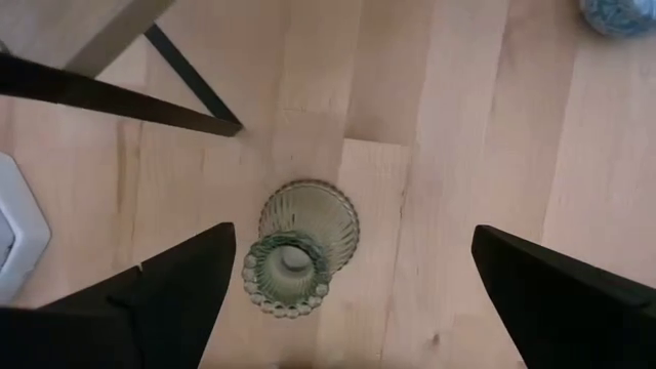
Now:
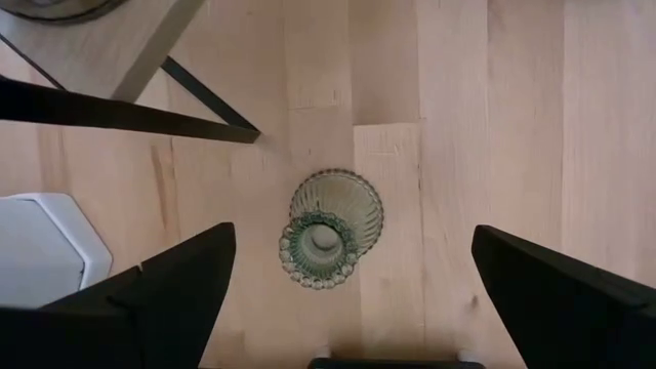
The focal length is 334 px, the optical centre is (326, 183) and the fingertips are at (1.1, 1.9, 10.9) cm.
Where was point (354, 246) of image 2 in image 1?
[327, 276]
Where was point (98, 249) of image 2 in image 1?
[36, 224]
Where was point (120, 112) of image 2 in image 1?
[77, 87]
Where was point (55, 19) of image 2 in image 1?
out of view
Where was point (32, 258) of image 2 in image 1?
out of view
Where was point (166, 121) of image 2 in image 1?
[135, 104]
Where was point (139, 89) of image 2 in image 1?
[107, 61]
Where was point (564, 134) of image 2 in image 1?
[553, 185]
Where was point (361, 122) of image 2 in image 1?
[352, 136]
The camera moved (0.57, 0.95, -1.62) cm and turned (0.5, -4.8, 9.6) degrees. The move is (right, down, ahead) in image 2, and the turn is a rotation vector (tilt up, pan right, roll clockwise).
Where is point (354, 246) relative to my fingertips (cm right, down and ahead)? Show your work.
In image 1: (327, 276)
Lens distortion: small
With the camera's turn undone = (327, 276) rotated by (-0.5, 4.8, -9.6) degrees = (371, 276)
Disparity in y = 276 − 246 = 30 px
Pixels from centre = 276 − 183 = 93 px
Depth = (focal length × move down − pixels from centre × move ahead) ÷ disparity = (334 × 0.95 − 93 × (-1.62)) ÷ 30 = (317.3 − (-150.66)) ÷ 30 = 467.96 ÷ 30 = 15.6 cm
Right of the camera = (x − centre x) × depth ÷ focal length = (354 − 326) × 15.6 ÷ 334 = 1.3 cm
Down from the camera = (y − centre y) × depth ÷ focal length = (246 − 183) × 15.6 ÷ 334 = 2.9 cm
Offset = (right, down, depth) − fingertips = (1.3, 2.9, 15.6) − (1.1, 1.9, 10.9) = (0.2, 1.0, 4.7) cm
Between the fingers? no
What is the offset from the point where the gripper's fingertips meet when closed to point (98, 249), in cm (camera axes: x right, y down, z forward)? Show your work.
In image 1: (36, 224)
Lens distortion: small
With the camera's turn undone = (36, 224) rotated by (-0.5, 4.8, -9.6) degrees = (91, 267)
Disparity in y = 267 − 249 = 18 px
Pixels from centre = 267 − 183 = 84 px
Depth = (focal length × move down − pixels from centre × move ahead) ÷ disparity = (334 × 0.95 − 84 × (-1.62)) ÷ 18 = (317.3 − (-136.08)) ÷ 18 = 453.38 ÷ 18 = 25.2 cm
Right of the camera = (x − centre x) × depth ÷ focal length = (98 − 326) × 25.2 ÷ 334 = -17.2 cm
Down from the camera = (y − centre y) × depth ÷ focal length = (249 − 183) × 25.2 ÷ 334 = 5.0 cm
Offset = (right, down, depth) − fingertips = (-17.2, 5.0, 25.2) − (1.1, 1.9, 10.9) = (-18.3, 3.1, 14.3) cm
Between the fingers? no
